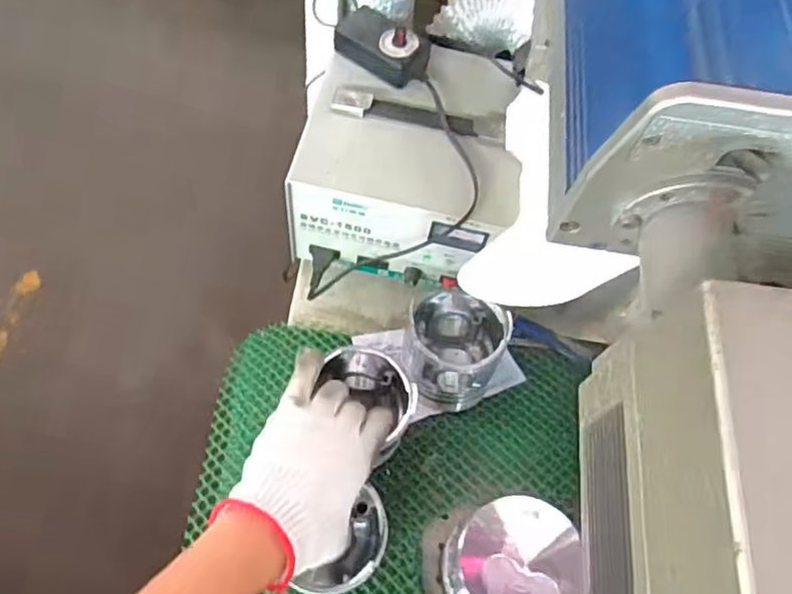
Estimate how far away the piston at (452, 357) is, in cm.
58.2
